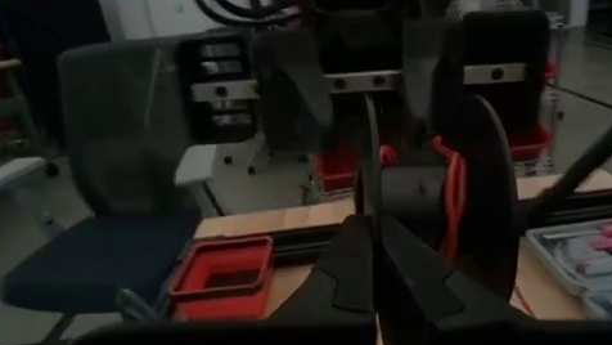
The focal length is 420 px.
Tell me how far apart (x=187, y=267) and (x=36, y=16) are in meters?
4.315

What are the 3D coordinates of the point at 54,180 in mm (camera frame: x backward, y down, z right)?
(-3266, 61, -1871)

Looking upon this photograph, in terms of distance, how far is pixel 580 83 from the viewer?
392.7cm

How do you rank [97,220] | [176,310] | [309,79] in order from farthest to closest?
[97,220]
[176,310]
[309,79]

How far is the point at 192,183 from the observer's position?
42.18 inches

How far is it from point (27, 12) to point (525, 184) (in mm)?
4505

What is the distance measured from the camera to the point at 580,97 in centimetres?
352.5

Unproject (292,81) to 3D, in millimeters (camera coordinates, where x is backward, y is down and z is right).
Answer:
(-184, -40, -6)

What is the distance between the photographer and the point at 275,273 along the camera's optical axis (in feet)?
1.959

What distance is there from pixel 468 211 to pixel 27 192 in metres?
1.536

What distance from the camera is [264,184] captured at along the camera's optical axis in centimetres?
289.6

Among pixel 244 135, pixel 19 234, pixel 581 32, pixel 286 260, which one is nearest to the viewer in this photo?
pixel 244 135

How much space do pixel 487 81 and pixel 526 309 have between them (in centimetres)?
35.4

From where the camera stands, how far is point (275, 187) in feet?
9.236

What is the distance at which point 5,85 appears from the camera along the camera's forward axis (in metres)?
3.384

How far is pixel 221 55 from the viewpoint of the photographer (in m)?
0.217

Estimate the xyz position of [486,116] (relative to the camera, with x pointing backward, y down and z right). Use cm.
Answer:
(-13.0, -1.8, 5.8)

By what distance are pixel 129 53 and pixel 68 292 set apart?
0.733m

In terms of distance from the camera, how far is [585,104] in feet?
10.925

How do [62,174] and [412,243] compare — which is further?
[62,174]

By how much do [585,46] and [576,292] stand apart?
5.841 m

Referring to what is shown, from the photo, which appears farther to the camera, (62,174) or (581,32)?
(581,32)

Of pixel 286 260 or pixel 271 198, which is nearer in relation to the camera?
pixel 286 260
